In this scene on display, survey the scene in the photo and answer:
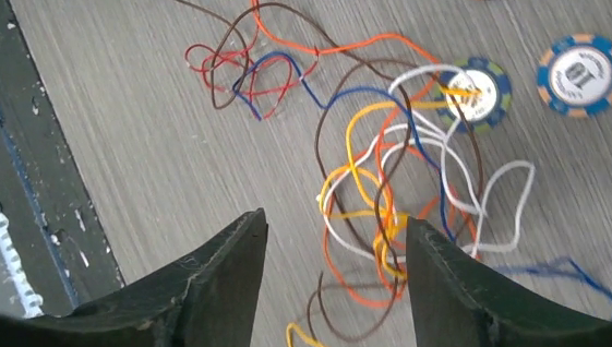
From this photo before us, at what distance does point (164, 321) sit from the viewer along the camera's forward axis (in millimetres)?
70

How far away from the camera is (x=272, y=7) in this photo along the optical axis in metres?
0.292

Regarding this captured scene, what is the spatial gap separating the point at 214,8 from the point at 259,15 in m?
0.034

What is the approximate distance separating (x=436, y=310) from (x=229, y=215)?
24.9 cm

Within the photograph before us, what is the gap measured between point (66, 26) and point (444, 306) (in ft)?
1.231

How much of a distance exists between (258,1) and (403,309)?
0.689ft

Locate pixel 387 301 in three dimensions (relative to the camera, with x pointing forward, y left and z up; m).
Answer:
(0.289, -0.051, -0.079)

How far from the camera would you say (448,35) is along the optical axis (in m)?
0.248

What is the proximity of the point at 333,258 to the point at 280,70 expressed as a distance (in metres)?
0.123

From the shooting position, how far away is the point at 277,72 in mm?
297

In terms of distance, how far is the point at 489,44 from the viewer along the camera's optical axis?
9.43 inches

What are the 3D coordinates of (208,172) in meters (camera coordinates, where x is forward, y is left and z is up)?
(0.334, 0.066, 0.000)

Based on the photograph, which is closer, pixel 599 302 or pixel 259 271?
pixel 259 271

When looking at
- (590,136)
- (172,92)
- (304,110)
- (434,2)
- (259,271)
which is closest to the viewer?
(259,271)

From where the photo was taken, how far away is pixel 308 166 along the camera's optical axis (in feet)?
0.979

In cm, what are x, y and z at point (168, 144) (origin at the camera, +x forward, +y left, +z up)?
(34.5, 9.7, 2.1)

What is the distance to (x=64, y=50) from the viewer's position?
375mm

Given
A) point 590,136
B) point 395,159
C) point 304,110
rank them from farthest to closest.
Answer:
point 304,110, point 395,159, point 590,136

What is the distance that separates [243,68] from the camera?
308 millimetres

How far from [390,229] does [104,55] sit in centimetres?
24.5

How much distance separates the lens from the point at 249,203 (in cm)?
32.3

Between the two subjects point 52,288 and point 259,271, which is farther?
point 52,288

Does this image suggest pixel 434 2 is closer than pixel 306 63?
Yes
